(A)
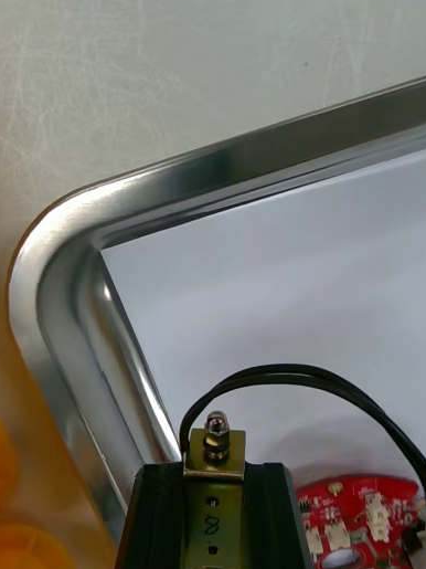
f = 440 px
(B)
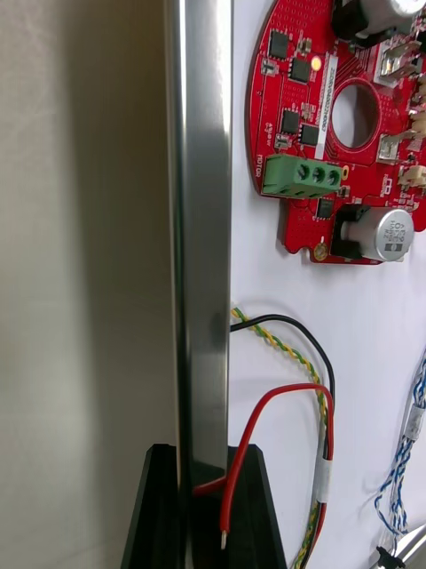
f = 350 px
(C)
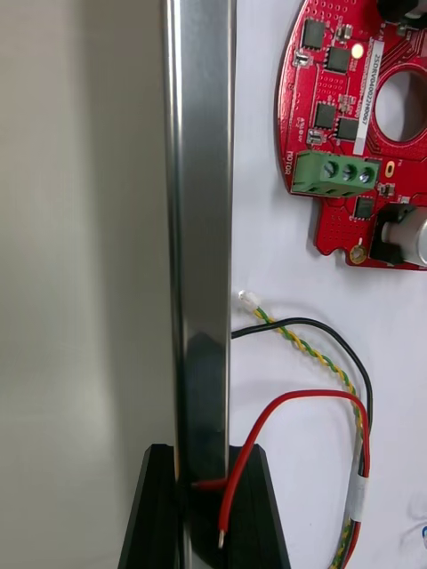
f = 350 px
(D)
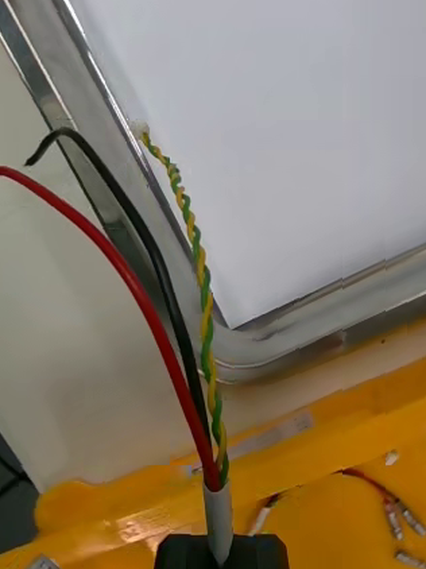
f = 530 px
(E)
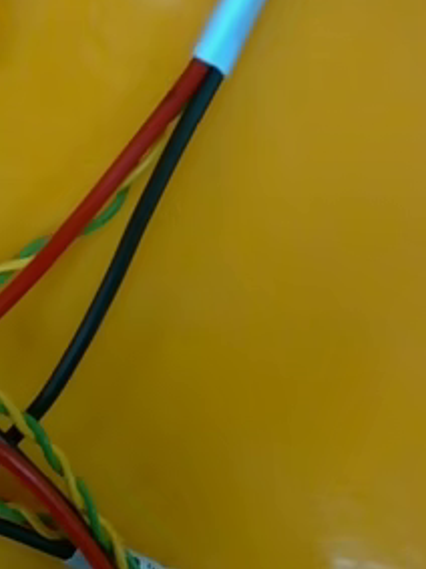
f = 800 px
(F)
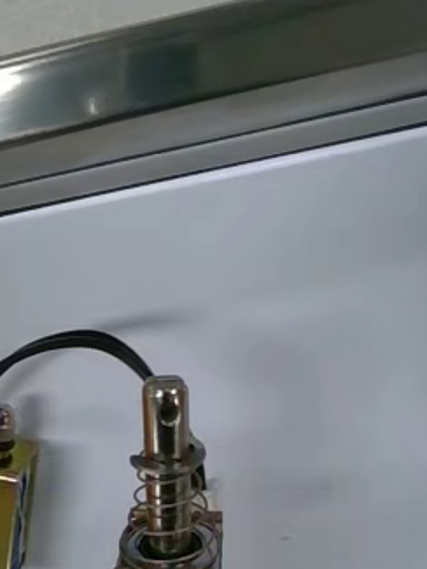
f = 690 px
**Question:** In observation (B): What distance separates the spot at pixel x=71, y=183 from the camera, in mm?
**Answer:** 95 mm

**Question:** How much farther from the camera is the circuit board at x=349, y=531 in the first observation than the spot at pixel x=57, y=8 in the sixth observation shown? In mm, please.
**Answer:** 52 mm

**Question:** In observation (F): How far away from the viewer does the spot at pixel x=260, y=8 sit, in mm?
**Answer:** 99 mm

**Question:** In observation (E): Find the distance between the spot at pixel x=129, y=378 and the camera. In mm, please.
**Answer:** 92 mm

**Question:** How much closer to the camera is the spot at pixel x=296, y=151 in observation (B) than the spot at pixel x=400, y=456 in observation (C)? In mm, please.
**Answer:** 61 mm

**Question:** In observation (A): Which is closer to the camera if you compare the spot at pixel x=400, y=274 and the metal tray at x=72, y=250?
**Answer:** The metal tray at x=72, y=250

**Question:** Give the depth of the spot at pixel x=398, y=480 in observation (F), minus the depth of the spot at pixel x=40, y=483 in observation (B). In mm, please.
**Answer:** 32 mm

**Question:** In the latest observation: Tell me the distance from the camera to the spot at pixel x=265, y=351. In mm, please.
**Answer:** 138 mm

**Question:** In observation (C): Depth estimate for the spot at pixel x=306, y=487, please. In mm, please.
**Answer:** 172 mm

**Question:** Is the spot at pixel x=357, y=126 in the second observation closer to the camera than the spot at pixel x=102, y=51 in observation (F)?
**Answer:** Nope

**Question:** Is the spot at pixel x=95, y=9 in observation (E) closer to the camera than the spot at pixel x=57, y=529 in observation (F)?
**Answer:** Yep

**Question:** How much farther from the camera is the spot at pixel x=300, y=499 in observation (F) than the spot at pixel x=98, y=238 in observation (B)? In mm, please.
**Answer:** 41 mm

